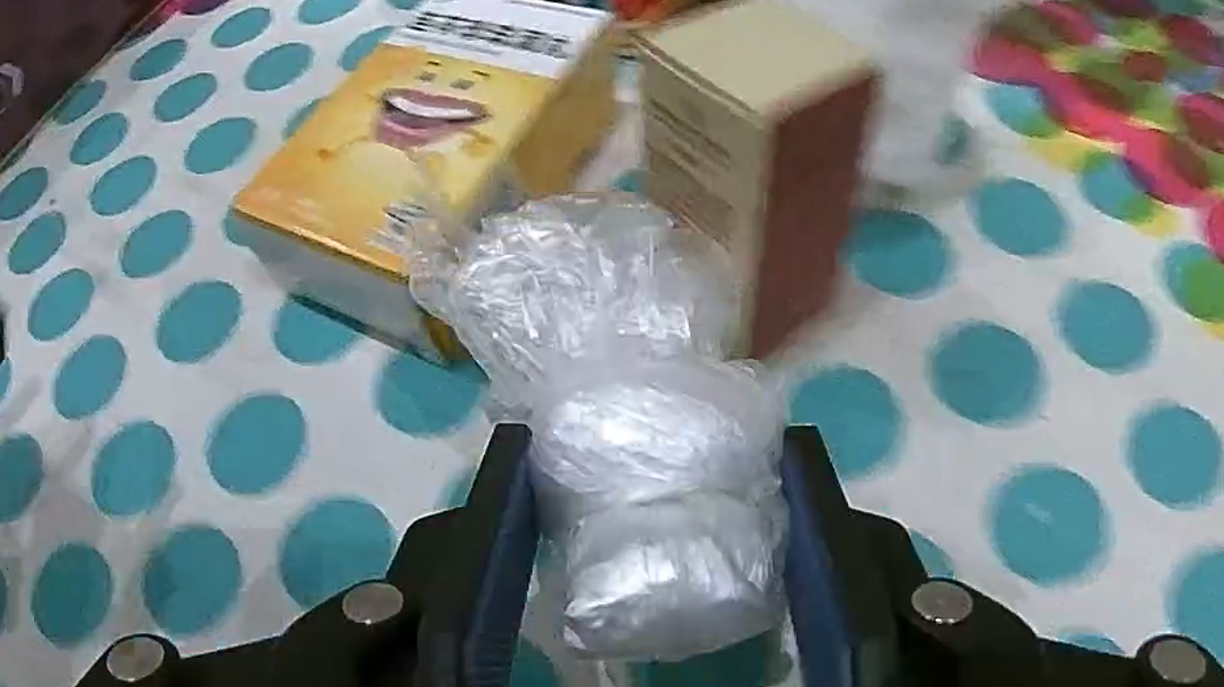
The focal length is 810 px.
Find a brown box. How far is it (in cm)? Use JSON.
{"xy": [757, 101], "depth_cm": 11.2}
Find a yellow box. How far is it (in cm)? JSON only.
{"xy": [479, 107], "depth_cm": 16.7}
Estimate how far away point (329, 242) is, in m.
0.146
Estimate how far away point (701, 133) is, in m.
0.120
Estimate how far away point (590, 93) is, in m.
0.187
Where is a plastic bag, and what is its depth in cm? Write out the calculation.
Position in the image: (596, 314)
Edge pixels: (530, 460), (746, 364)
Size in pixels = sqrt((746 - 530)**2 + (460 - 364)**2) = 236 px
True size ~ 3.2 cm
Depth = focal length * true size / size in pixels = 810 * 3.2 / 236 = 11.0 cm
